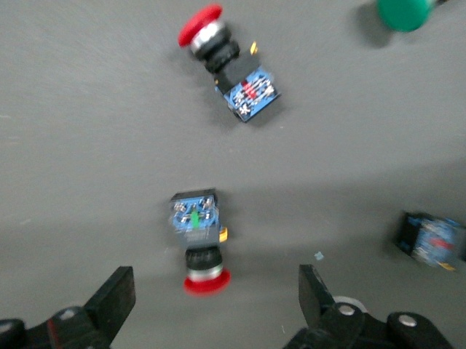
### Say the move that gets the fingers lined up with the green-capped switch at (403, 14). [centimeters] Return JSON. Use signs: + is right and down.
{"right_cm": 12.9, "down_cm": -17.3}

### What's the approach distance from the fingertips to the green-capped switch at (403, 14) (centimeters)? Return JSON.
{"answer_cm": 4.8}

